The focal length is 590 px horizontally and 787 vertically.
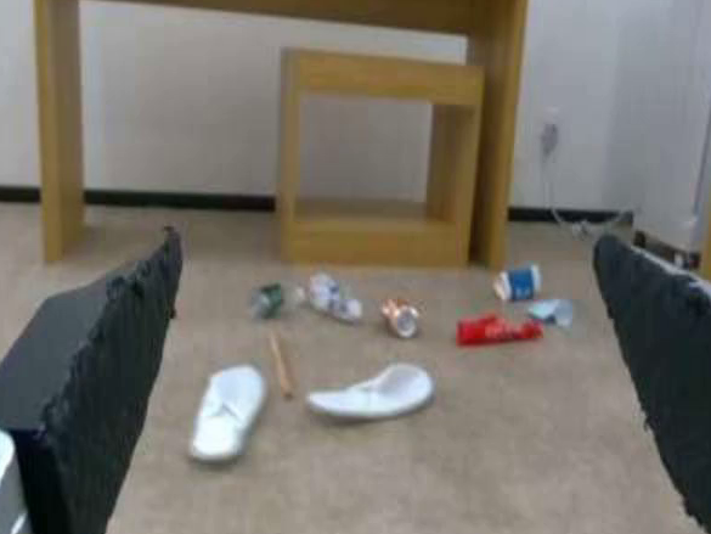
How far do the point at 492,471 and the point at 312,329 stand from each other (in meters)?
0.539

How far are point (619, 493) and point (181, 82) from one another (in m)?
1.794

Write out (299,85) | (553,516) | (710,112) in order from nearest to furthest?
(553,516) → (299,85) → (710,112)

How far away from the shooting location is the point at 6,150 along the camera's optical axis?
6.621ft

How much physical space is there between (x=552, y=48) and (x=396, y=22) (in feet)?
2.666

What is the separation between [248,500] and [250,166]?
60.51 inches

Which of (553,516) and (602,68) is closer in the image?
(553,516)

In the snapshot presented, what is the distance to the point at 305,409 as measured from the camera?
1.039 meters

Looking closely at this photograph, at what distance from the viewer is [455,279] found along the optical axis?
1.753 metres

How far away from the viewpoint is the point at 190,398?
1036mm

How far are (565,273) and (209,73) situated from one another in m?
1.373

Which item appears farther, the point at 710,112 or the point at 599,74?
the point at 599,74

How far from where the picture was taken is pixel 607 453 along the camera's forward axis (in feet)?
3.295

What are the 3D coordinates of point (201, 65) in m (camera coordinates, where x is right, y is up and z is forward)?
(-0.578, 0.562, 2.140)

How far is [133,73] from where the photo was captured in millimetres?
2093

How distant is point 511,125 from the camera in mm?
1770

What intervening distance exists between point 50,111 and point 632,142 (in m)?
2.294

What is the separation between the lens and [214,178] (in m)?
2.210

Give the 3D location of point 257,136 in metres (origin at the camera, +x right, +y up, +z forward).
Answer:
(-0.383, 0.374, 2.222)

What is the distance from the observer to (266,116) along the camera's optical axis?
221.8 centimetres

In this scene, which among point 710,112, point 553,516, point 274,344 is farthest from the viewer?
point 710,112

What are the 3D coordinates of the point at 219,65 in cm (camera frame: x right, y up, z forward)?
(-51.3, 56.5, 215.4)

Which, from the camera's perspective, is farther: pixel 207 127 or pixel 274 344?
pixel 207 127
